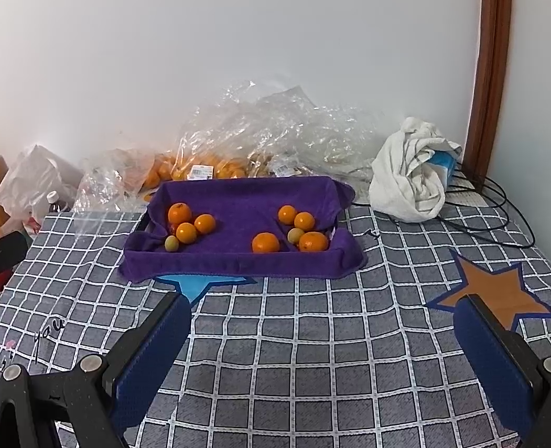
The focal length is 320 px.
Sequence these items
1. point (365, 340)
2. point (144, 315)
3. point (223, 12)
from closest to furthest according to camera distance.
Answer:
point (365, 340) → point (144, 315) → point (223, 12)

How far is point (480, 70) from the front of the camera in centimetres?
57.1

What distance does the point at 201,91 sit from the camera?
0.670 meters

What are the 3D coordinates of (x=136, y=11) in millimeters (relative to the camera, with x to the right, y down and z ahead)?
(-330, -458, 558)

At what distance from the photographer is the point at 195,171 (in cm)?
67.0

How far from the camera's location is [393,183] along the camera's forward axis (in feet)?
1.638

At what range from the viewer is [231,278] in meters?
0.461

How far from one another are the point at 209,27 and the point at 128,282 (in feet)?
1.710

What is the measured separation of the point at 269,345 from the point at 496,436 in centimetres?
27.8

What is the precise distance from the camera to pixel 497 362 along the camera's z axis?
2.77 inches

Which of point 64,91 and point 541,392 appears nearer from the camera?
point 541,392

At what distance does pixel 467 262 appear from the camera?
424 mm

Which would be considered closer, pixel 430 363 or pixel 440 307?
pixel 430 363

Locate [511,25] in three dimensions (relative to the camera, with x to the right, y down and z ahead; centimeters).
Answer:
(49.1, -42.6, 45.4)

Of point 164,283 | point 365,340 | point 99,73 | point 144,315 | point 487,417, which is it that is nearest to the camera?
point 487,417

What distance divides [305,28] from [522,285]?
0.625 meters

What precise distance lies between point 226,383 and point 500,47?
2.614 feet

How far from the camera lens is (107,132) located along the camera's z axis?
2.403 feet

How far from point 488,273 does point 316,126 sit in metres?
0.436

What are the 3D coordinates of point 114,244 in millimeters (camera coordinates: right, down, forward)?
(-292, 39, 531)

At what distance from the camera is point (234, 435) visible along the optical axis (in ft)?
0.910

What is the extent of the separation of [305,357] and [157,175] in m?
0.527

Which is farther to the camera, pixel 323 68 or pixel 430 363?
pixel 323 68
